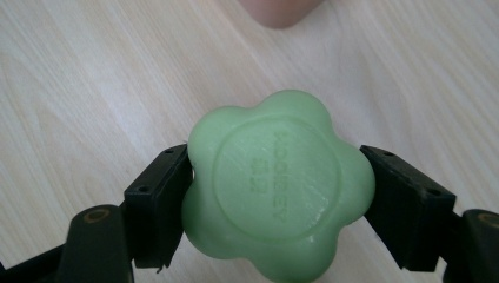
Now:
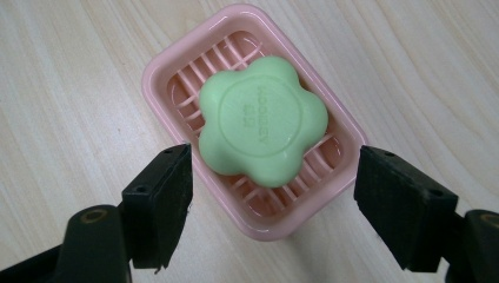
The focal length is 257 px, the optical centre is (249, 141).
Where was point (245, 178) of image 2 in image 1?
out of view
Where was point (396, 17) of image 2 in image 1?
out of view
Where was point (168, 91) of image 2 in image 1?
out of view
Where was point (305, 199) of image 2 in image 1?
out of view
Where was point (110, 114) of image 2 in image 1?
out of view
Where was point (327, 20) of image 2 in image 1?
out of view
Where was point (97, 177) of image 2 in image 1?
out of view
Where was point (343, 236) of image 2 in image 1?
[357, 31]
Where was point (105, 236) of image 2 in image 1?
on the gripper
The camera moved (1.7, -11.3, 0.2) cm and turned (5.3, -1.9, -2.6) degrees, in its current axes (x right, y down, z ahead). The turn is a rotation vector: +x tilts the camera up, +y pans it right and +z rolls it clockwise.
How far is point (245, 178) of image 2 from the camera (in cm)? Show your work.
Same point in image 1: out of view, so can't triangulate
Depth by eye ≈ 15.2 cm
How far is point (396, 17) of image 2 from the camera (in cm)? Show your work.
Same point in image 1: out of view, so can't triangulate
Depth by eye ≈ 17.8 cm
